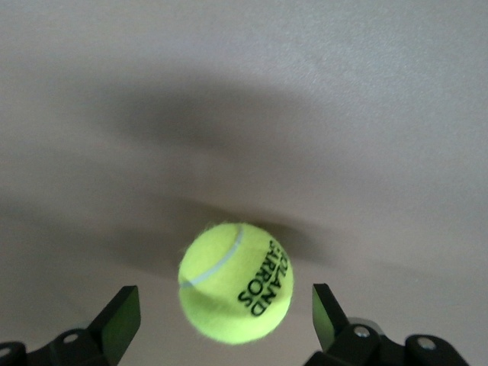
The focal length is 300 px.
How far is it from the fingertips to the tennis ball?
around 2.4 centimetres
